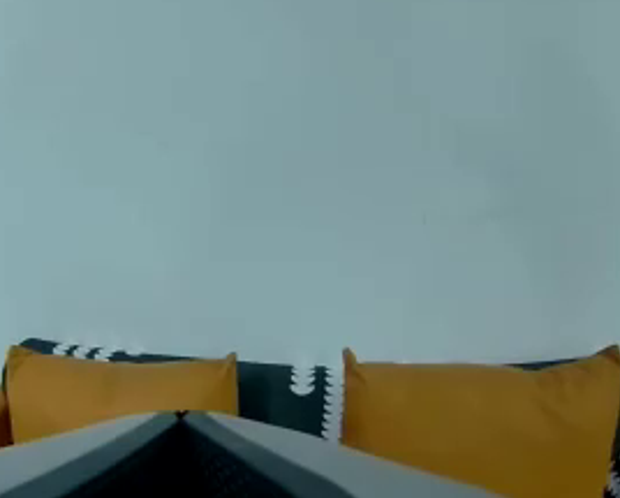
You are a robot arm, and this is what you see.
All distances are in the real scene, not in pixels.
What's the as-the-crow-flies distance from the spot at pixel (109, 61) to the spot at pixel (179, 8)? Approx. 17.5 centimetres.
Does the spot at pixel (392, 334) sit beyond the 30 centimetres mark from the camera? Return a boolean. True
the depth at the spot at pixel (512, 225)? Approx. 65.2 centimetres.
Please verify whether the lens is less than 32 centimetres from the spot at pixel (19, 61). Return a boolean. False
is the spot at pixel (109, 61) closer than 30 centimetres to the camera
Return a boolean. False
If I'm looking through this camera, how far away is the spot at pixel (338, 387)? Approx. 67.2 centimetres.
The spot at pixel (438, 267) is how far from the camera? Approx. 67.1 centimetres.
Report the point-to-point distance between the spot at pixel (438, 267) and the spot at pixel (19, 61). Approx. 99.1 centimetres.
